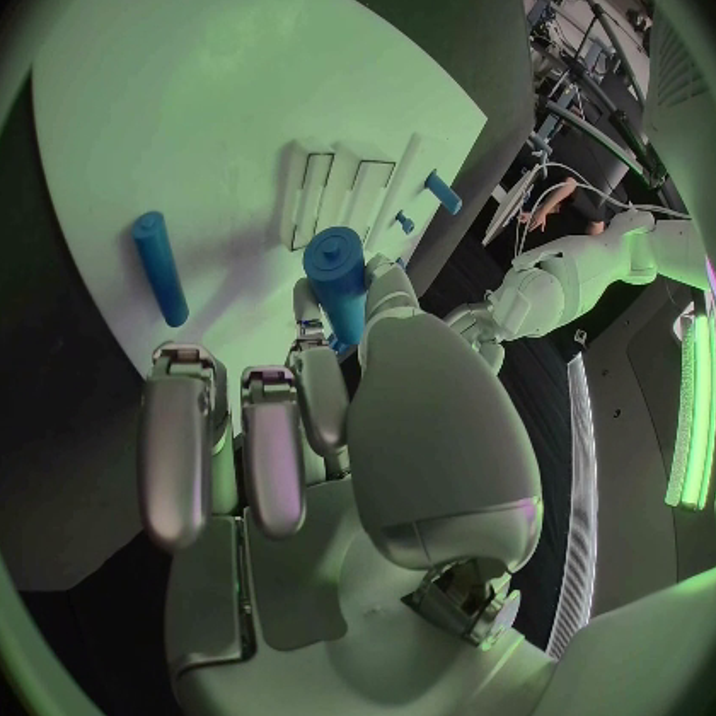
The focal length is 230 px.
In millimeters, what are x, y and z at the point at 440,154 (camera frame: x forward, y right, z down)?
(200, 89, -175)

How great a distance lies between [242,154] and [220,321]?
96 millimetres

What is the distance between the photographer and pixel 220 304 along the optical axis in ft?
0.450

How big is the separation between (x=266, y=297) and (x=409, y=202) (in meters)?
0.167

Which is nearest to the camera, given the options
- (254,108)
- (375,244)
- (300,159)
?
(254,108)

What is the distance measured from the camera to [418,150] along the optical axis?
0.165m

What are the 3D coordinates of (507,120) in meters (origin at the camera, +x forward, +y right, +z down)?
(0.258, 0.256, -0.322)

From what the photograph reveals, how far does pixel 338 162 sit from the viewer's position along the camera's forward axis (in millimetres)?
111

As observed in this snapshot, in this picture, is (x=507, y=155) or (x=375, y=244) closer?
(x=375, y=244)

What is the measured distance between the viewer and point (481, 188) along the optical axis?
1.401ft

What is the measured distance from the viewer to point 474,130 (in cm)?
21.2

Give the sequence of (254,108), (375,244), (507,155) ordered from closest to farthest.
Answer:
(254,108) → (375,244) → (507,155)

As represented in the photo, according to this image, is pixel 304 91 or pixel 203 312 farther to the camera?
pixel 203 312

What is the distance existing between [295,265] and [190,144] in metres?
0.112

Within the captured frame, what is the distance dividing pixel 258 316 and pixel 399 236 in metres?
0.189

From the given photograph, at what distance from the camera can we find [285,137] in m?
0.092

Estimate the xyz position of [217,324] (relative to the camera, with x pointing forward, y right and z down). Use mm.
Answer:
(146, -101, -18)

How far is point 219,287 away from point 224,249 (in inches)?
0.90

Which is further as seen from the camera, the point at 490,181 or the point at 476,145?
the point at 490,181

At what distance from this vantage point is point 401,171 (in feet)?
0.577

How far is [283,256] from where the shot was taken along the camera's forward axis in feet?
0.509

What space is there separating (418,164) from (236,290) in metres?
0.181

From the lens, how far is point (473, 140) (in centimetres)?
22.8
